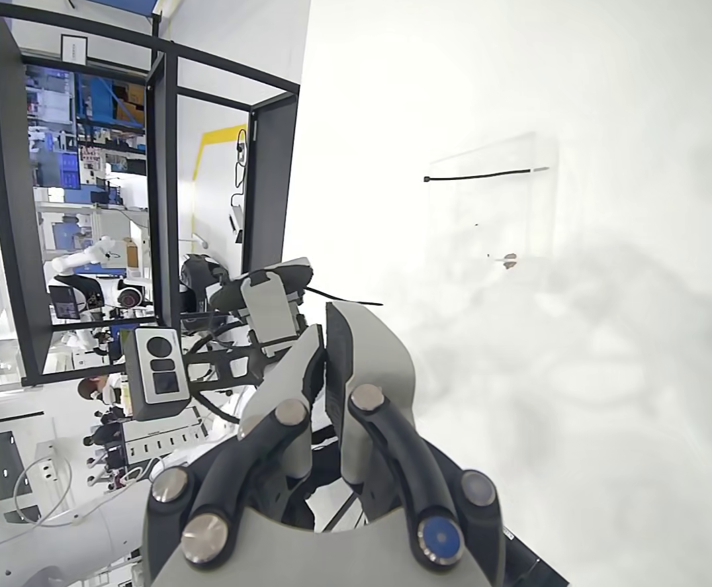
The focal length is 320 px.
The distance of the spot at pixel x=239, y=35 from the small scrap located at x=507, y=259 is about 287 cm.
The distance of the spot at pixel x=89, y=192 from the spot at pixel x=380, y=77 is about 444 cm.
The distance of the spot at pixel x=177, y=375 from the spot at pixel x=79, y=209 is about 454 cm.
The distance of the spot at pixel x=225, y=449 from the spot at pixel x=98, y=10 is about 538 cm.
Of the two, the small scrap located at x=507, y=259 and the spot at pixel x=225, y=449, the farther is the small scrap located at x=507, y=259.
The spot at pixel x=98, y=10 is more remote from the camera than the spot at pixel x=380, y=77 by 279 cm.
